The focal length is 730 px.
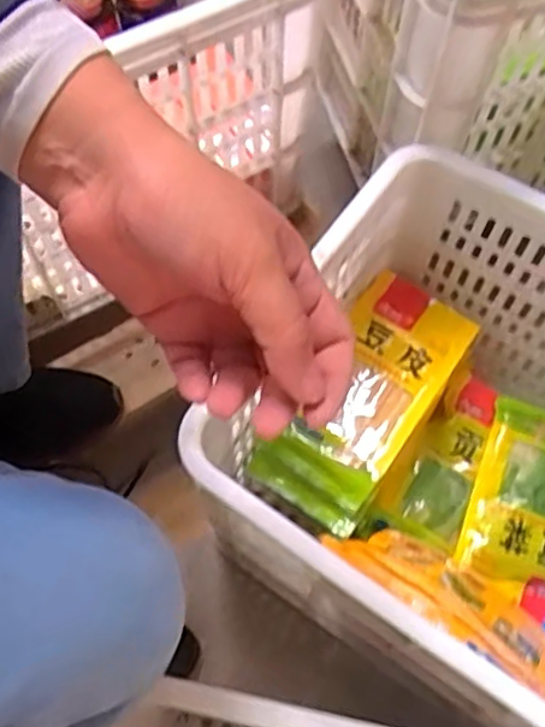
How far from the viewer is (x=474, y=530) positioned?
2.452 feet

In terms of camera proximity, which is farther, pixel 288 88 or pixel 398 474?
pixel 398 474

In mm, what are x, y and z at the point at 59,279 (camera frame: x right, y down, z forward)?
(-203, -80, 681)

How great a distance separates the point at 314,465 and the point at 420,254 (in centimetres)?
23.6

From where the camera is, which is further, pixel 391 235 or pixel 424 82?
pixel 391 235

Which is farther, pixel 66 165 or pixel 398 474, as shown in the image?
pixel 398 474

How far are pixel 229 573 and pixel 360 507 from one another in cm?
17.1

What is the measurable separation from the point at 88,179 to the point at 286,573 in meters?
0.46

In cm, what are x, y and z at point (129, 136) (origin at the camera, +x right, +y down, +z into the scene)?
(-4.9, -7.7, 24.4)

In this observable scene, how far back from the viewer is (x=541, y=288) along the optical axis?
67.3 cm

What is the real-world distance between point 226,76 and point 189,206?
15.18 inches

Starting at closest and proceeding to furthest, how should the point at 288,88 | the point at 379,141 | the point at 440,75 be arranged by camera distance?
1. the point at 440,75
2. the point at 288,88
3. the point at 379,141

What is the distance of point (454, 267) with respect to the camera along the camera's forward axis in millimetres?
722

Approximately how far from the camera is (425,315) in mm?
750

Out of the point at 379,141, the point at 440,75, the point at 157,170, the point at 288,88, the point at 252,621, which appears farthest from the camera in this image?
the point at 252,621

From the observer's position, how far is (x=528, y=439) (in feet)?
2.52

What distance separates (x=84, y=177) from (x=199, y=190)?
41mm

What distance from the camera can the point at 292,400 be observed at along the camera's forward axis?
0.27m

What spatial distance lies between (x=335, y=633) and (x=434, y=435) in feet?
0.74

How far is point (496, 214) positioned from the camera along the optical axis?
2.073 ft

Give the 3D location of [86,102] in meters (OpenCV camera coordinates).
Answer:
(-0.063, -0.088, 0.242)

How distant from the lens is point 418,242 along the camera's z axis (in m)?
0.72

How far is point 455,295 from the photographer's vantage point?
0.76m
